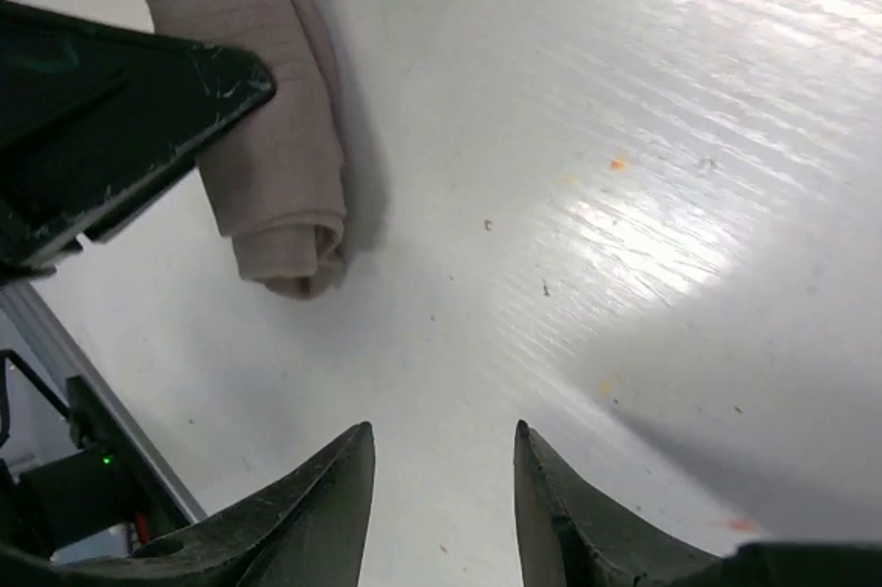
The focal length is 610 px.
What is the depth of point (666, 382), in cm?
15.1
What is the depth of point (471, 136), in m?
0.170
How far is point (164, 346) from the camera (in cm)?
36.8
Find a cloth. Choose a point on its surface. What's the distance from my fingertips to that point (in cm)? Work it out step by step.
Where the fingertips would meet: pixel (441, 441), depth ≈ 14.9 cm
Cloth: pixel (271, 175), depth ≈ 18.7 cm
Forward = object depth - fingertip depth = 18.7 - 14.9 = 3.8 cm
Right of the fingertips ≈ -5.4 cm
Down from the fingertips ≈ -7.7 cm
Straight-line distance = √(forward² + right² + down²) = √(3.8² + (-5.4)² + (-7.7)²) = 10.1 cm
